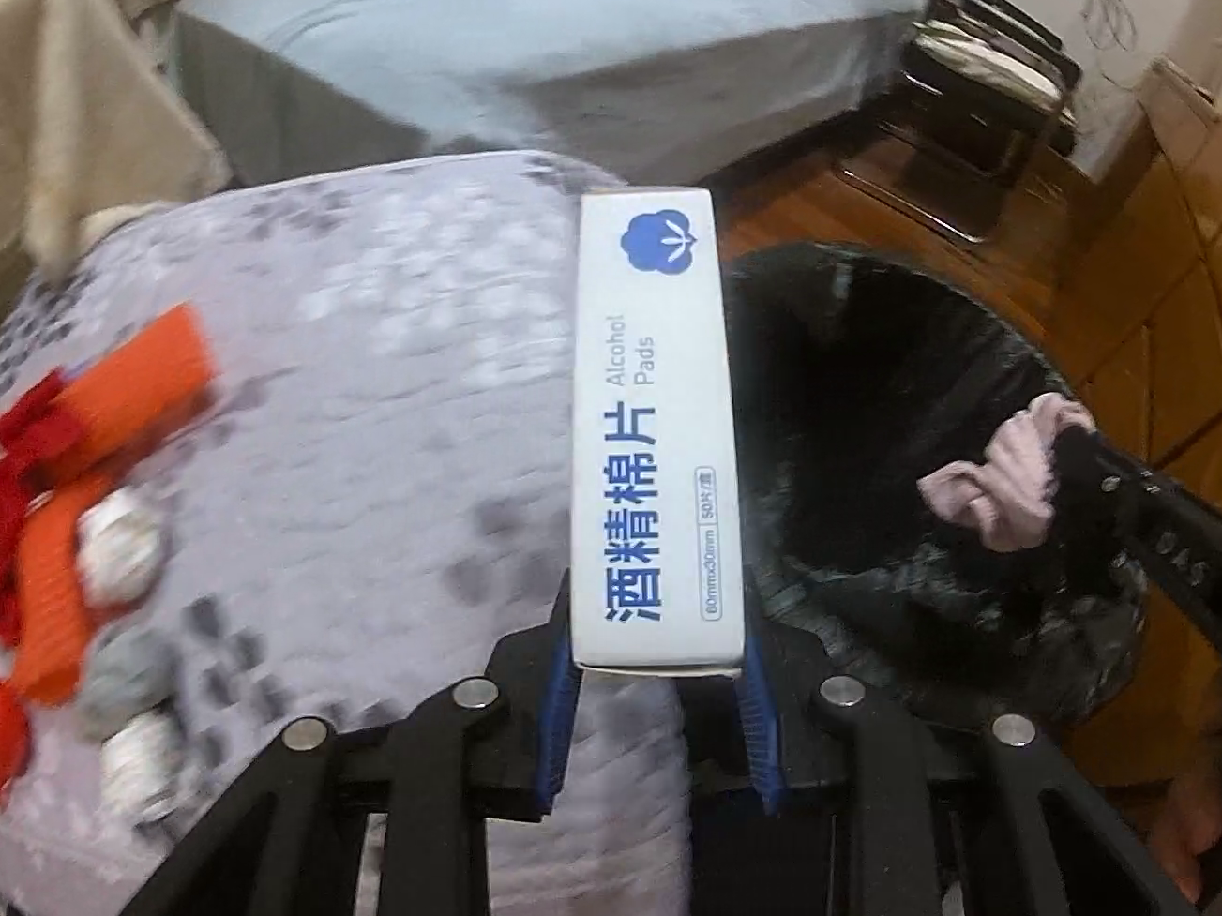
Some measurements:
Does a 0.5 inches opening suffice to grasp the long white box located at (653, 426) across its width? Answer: no
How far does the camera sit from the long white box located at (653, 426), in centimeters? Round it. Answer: The long white box located at (653, 426) sits about 11 centimeters away.
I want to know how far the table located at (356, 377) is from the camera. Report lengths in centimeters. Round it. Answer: The depth is 30 centimeters.
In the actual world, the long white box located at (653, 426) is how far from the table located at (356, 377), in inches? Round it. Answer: roughly 10 inches
